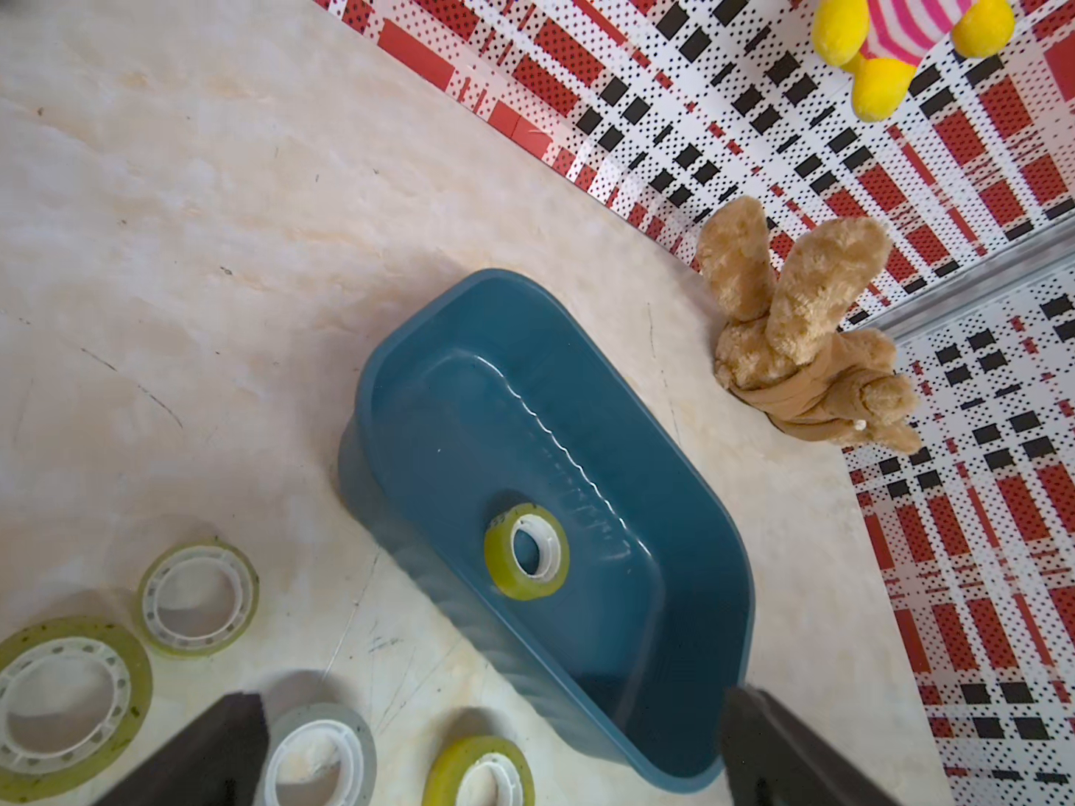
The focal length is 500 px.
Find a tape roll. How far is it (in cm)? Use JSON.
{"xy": [49, 706], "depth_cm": 16.2}
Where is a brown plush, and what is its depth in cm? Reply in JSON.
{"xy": [819, 378], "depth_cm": 47.6}
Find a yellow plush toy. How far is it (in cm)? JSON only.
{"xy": [874, 38], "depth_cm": 34.7}
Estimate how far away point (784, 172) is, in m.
0.544
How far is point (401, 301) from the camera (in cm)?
31.4
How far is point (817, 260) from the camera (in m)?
0.396
